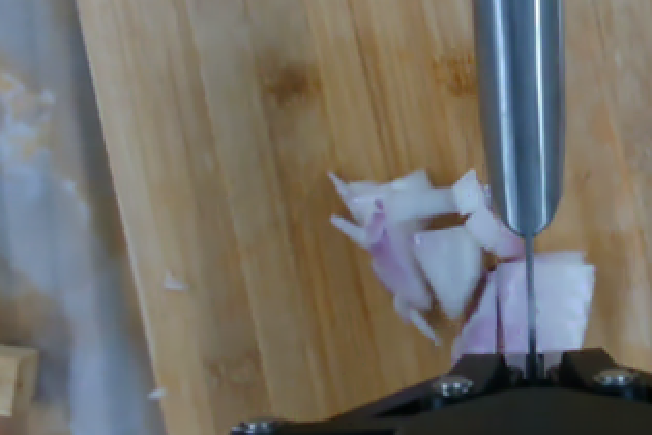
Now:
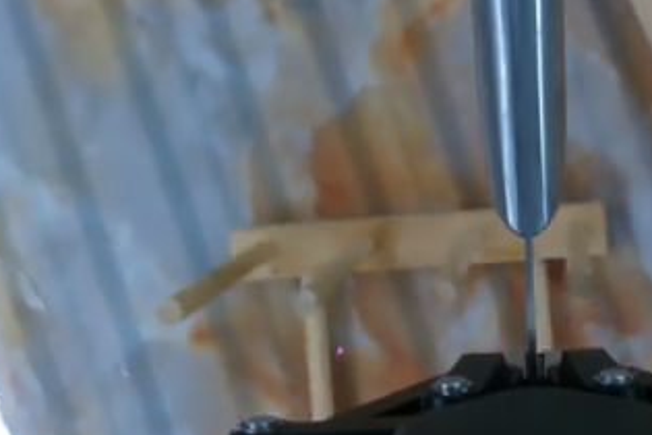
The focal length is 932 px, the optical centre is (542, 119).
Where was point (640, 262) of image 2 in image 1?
[70, 426]
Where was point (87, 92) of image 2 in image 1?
out of view
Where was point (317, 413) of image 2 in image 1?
out of view
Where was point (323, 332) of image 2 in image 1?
out of view
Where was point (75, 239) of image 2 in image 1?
out of view
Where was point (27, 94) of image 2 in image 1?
out of view
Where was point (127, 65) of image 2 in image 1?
out of view
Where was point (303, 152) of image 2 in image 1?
out of view
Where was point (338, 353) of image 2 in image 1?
out of view
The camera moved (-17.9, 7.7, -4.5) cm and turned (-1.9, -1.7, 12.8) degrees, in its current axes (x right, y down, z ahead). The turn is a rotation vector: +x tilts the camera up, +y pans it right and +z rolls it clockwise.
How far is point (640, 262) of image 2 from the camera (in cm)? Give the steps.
Match in image 1: (70, 426)
Lens distortion: small
With the camera's turn undone = (70, 426) rotated by (1.9, 1.7, -12.8) degrees = (183, 480)
Parallax in x = 183 - 640 = -457 px
Pixels from centre = 183 - 542 = -359 px
Depth = (focal length * move right - pixels from centre * move ahead) / parallax = (932 * (-17.9) - (-359) * (-4.5)) / (-457) = (-16682.8 - 1615.5) / (-457) = -18298.3 / (-457) = 40.0 cm
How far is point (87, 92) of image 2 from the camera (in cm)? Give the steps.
Match in image 1: out of view, so can't triangulate
Estimated depth ~ 40.6 cm
